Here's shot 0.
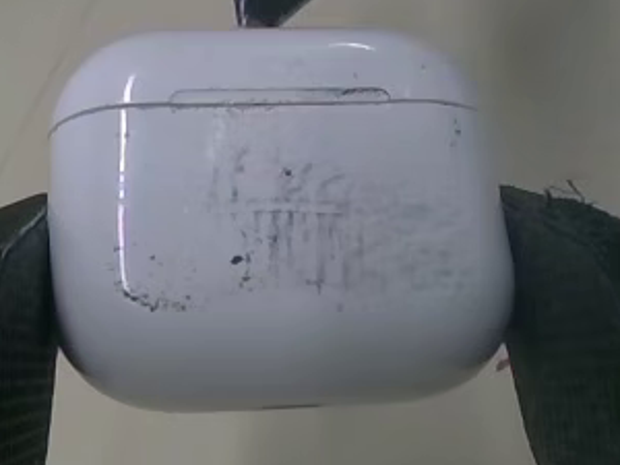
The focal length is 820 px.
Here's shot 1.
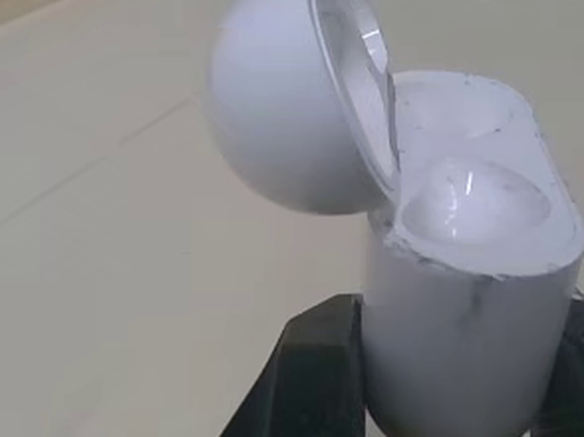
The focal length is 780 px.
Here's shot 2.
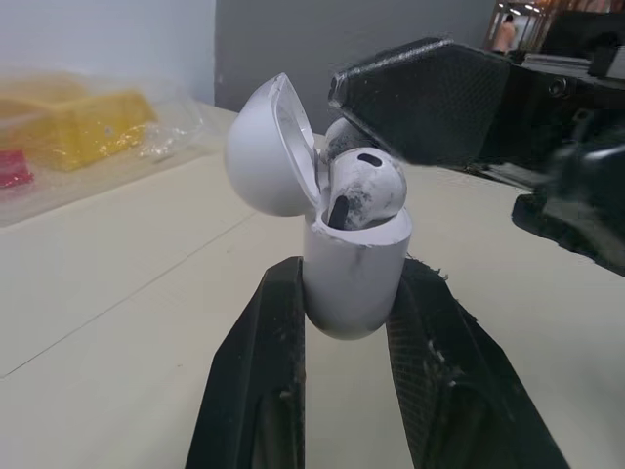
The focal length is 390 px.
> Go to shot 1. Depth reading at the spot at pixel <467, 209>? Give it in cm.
7.0
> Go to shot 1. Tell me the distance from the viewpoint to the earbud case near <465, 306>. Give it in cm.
6.7
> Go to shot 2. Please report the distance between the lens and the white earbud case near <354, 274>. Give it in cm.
6.8
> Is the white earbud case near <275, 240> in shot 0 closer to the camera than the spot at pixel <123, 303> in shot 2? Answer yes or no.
yes
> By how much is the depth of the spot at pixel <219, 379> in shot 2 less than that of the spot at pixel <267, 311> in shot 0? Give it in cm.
2.1
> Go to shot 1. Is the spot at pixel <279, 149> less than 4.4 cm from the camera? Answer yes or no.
no
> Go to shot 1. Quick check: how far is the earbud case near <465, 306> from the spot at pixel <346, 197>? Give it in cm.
1.5
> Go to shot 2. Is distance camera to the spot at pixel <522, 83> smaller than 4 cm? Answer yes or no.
no
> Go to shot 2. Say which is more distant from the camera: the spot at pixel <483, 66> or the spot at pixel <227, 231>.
spot at pixel <227, 231>
